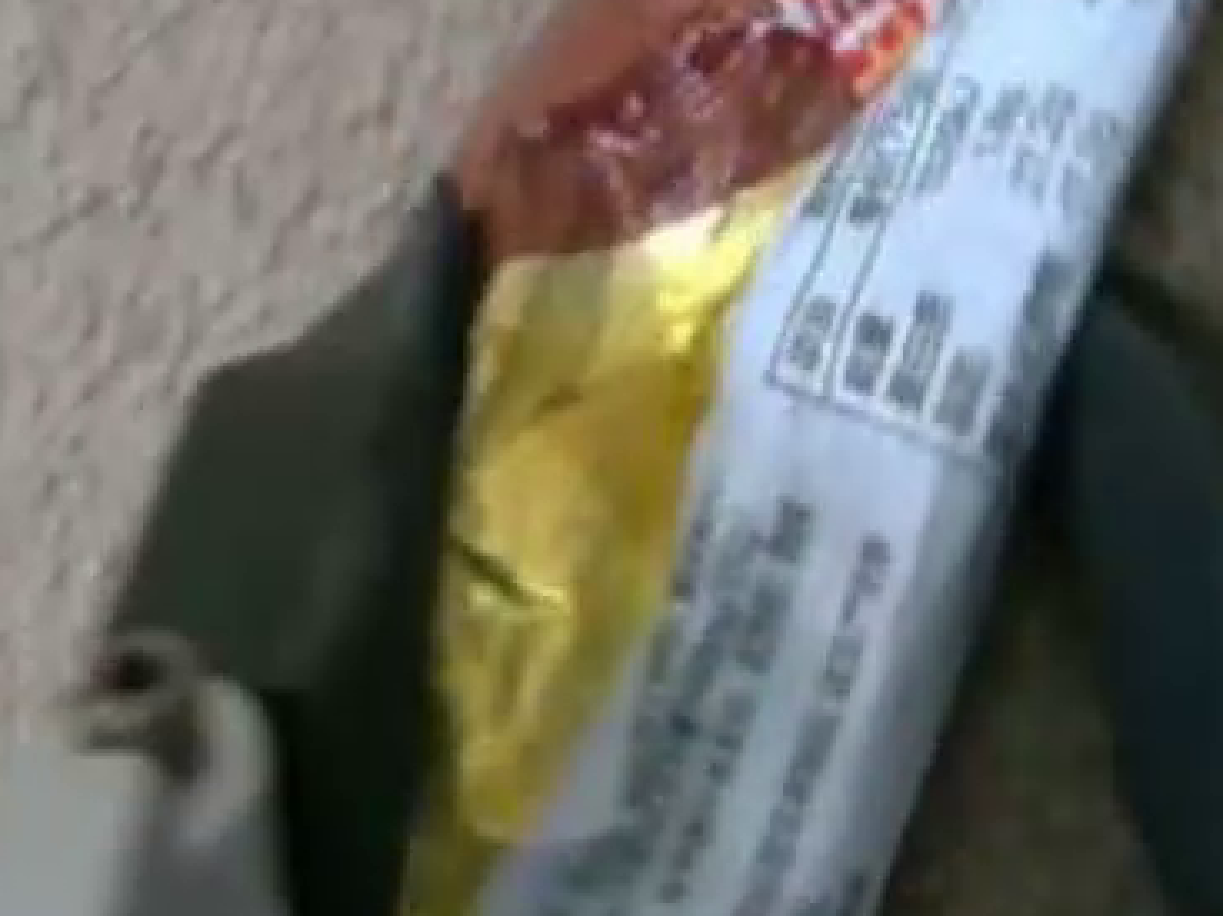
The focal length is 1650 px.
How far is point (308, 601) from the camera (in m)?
0.090
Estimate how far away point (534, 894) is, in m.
0.108
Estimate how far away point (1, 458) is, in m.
0.152
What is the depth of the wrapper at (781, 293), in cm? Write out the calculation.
Real size: about 4.3 cm
Edges: (457, 179), (1045, 387)
Apparent size = sqrt((1045 - 457)^2 + (387 - 179)^2) = 624 px
Distance = focal length * real size / apparent size = 1650 * 4.3 / 624 = 11.4 cm
